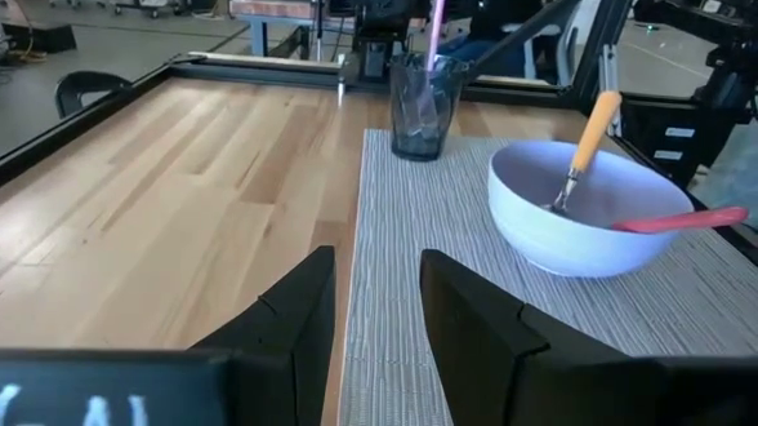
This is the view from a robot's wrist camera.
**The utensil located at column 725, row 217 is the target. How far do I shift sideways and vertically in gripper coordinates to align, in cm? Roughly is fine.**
Right: 21cm, then down: 4cm.

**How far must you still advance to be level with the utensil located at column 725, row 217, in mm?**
124mm.

